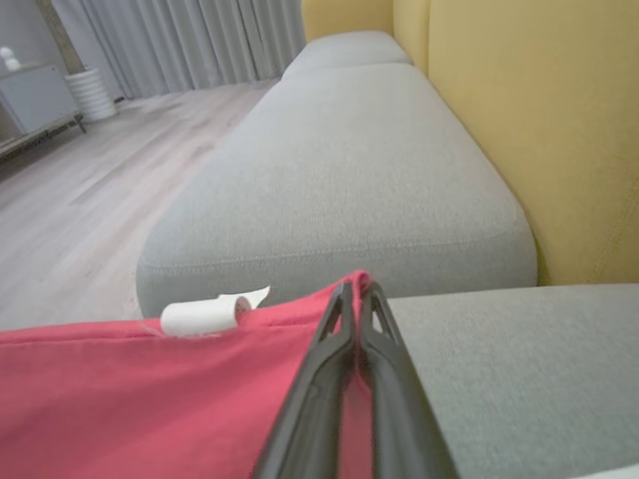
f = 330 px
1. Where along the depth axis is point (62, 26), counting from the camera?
~104.2 in
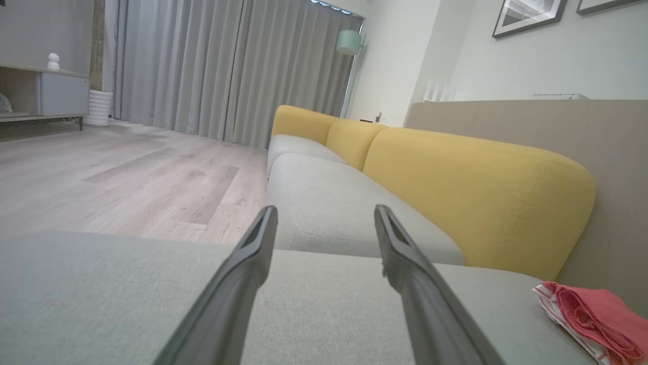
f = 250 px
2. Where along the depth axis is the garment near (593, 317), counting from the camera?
~12.6 in
